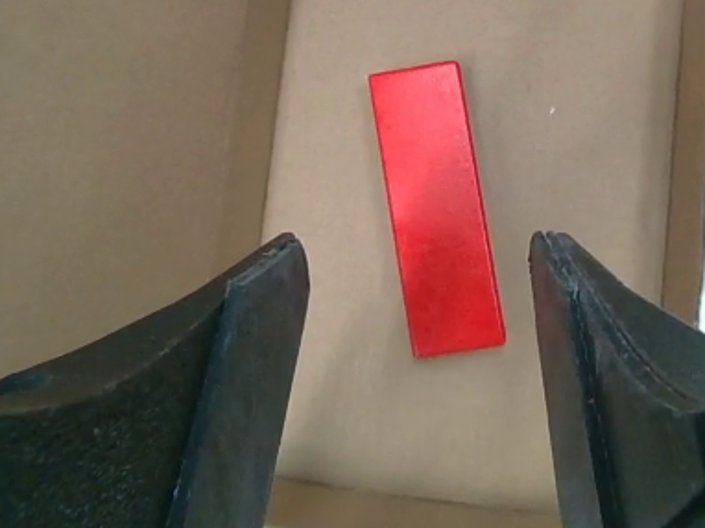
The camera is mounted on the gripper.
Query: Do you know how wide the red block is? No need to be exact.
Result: 3cm.
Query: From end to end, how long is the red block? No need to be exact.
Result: 9cm.
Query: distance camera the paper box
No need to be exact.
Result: 23cm.
